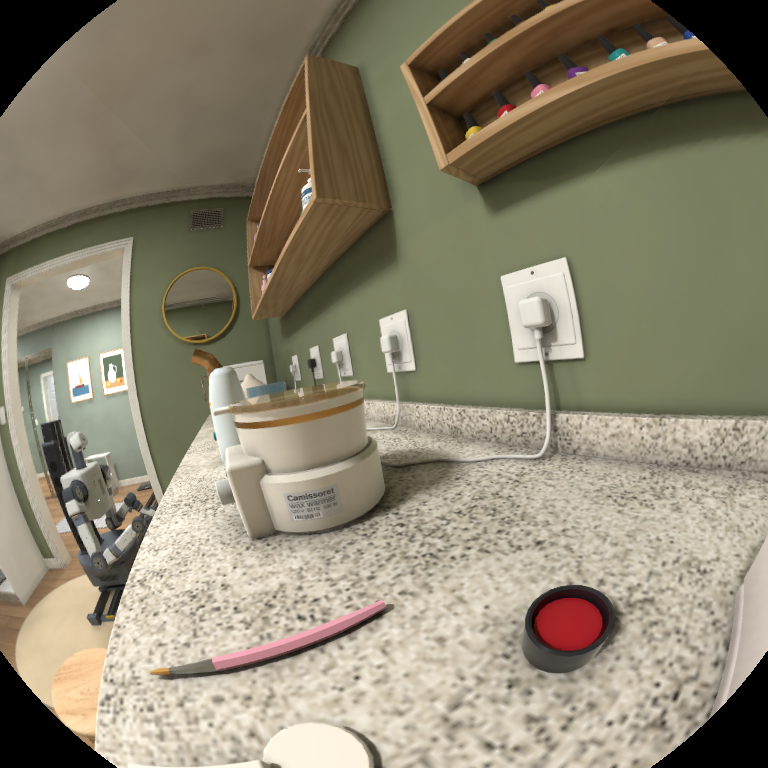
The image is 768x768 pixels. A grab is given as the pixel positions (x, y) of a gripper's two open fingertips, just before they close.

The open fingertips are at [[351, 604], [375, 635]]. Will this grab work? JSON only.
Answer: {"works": false, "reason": "off_balance"}

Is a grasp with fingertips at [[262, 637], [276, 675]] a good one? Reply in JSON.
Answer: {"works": true}

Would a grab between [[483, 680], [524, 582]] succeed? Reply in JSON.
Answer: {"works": false, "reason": "slips"}

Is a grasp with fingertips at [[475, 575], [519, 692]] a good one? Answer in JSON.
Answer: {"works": false, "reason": "slips"}

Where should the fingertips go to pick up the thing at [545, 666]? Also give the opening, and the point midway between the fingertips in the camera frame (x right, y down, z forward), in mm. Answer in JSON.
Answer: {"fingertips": [[506, 619], [624, 644]], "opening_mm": 65, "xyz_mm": [85, 118, 74]}

